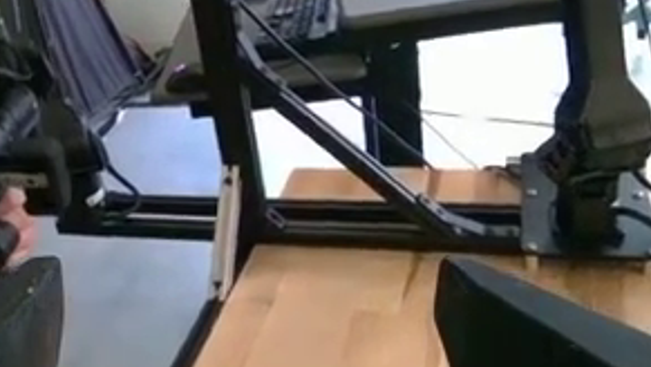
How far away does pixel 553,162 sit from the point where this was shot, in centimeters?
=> About 77.5 centimeters.
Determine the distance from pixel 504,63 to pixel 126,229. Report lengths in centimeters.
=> Around 265.9 centimeters.
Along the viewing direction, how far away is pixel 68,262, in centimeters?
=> The depth is 240.8 centimeters.
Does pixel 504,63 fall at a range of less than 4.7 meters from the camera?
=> Yes.
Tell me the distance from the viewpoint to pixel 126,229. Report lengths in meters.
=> I'd estimate 0.931 meters.
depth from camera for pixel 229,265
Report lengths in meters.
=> 0.814 meters, roughly.
